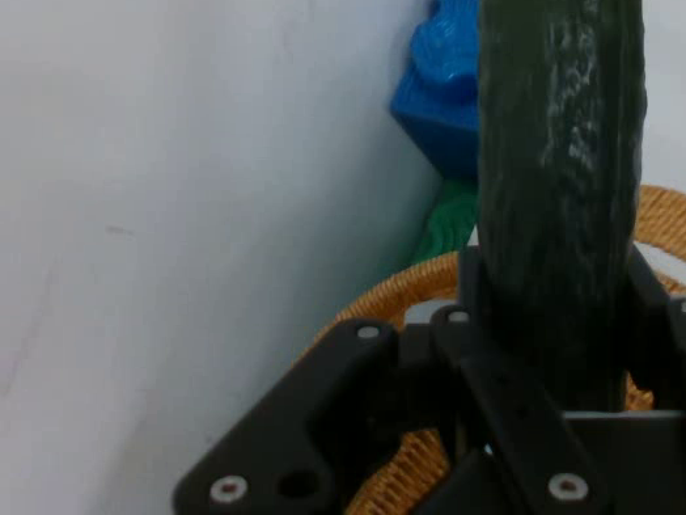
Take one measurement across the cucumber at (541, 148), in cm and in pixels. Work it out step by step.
Real span ≈ 3.0 cm
Edges: (481, 148), (640, 148)
Apparent span = 640 − 481 = 159 px
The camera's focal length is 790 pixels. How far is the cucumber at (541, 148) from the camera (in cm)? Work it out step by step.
Depth = focal length × real span / apparent span = 790 × 3.0 / 159 = 14.9 cm
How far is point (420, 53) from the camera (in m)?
0.66
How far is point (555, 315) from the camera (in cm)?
15.2
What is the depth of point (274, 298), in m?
0.62
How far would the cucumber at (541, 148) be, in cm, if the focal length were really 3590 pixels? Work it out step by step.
Depth = focal length × real span / apparent span = 3590 × 3.0 / 159 = 67.7 cm
